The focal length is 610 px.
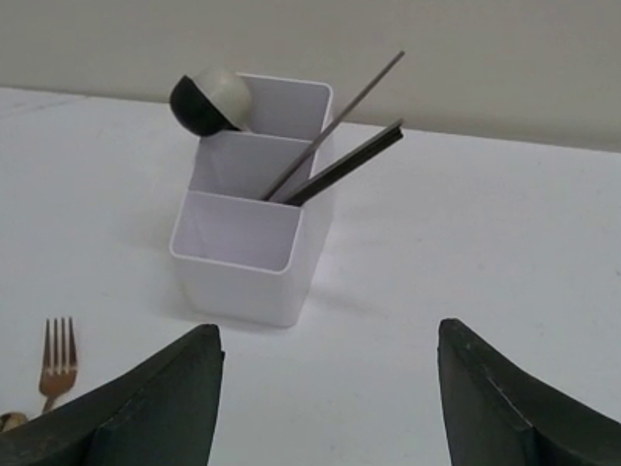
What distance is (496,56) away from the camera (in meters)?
0.594

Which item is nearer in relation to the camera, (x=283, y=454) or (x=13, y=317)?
(x=283, y=454)

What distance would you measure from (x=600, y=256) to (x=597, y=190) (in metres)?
0.089

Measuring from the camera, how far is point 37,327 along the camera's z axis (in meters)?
0.504

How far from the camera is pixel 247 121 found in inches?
19.25

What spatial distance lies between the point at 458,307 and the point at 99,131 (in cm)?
43.5

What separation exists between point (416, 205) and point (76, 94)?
431 millimetres

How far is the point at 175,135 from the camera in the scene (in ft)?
2.213

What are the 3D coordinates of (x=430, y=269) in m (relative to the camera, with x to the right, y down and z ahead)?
(0.104, 0.032, 0.524)

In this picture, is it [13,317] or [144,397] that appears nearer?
[144,397]

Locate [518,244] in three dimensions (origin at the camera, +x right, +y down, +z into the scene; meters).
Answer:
(0.187, 0.011, 0.538)

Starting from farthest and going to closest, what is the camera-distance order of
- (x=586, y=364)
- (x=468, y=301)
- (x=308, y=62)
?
(x=308, y=62)
(x=468, y=301)
(x=586, y=364)

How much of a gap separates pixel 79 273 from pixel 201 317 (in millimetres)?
123

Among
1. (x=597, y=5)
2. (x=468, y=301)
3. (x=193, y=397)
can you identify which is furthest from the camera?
(x=597, y=5)

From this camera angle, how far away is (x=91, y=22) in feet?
2.180

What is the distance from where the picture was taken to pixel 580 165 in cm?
60.7

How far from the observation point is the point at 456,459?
0.120 metres

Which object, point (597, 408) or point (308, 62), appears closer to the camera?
point (597, 408)

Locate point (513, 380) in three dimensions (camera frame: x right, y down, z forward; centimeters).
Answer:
(3.4, 2.4, 9.8)

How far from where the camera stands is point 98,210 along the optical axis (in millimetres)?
598

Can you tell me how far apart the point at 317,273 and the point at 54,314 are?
0.219m

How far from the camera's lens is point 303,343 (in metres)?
0.479

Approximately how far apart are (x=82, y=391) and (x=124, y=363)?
35 millimetres
